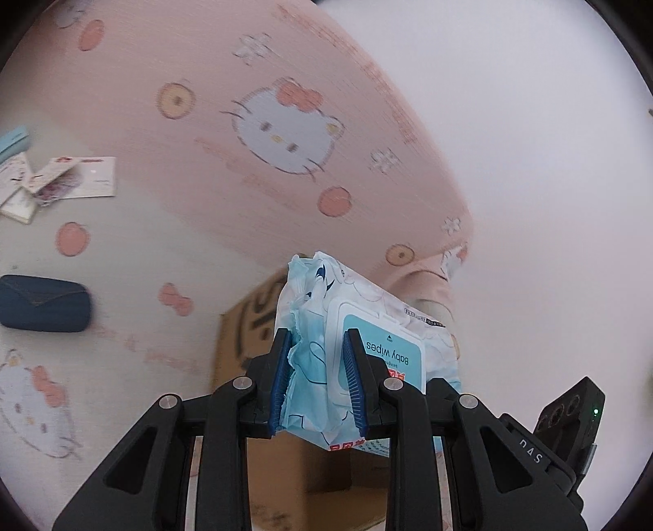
Input: Find the real distance, not the image one, between the spot at pixel column 332, row 159 and the spot at pixel column 530, row 333. In m, please. Leave out the unit.
Output: 0.576
Input: Quick one: how much further out is the spot at pixel column 261, row 293 than the spot at pixel column 297, row 342? In m, please. Leave out the unit.
Output: 0.197
Input: Could you work out the distance between the spot at pixel column 297, row 342 and the spot at pixel column 142, row 290? In m, please. Leave out the unit.
Output: 0.304
Input: Please tell me the depth of the spot at pixel column 397, row 270 as seen from the camera. In m, please. Leave out the unit.
Output: 0.561
Input: hey which is further back, the spot at pixel column 154, row 284 or the spot at pixel column 332, row 159
Output: spot at pixel column 332, row 159
Input: Compare the depth of the spot at pixel column 530, row 333 and the spot at pixel column 142, row 290; which is closer to the camera?
Output: spot at pixel column 142, row 290
Input: How far do you reckon the spot at pixel column 261, row 293 is from the spot at pixel column 397, row 270? In m, please. Leave out the unit.
Output: 0.358
